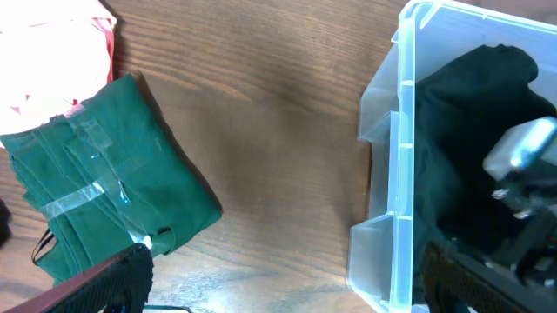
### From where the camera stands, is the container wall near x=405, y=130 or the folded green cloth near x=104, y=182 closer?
container wall

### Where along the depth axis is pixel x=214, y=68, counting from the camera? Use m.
0.34

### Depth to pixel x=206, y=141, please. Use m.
0.32

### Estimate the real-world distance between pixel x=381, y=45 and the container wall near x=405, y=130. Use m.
0.23

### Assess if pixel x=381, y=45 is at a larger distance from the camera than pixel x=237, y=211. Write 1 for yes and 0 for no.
1

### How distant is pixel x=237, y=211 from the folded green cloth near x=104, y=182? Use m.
0.13

